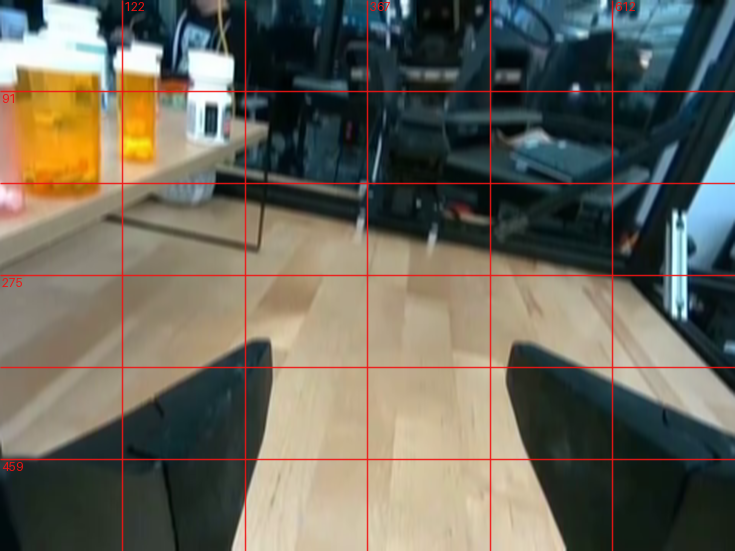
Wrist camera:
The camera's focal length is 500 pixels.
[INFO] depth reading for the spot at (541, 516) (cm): 31
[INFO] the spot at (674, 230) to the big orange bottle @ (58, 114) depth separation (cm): 46
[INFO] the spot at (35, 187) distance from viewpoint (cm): 23
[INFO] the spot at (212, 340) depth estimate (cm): 41
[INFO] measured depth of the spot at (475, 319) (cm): 54
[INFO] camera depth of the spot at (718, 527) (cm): 5
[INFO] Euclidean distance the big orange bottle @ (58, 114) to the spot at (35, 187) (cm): 4
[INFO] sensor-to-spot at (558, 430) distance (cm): 9
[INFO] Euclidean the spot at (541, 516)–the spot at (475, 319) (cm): 25
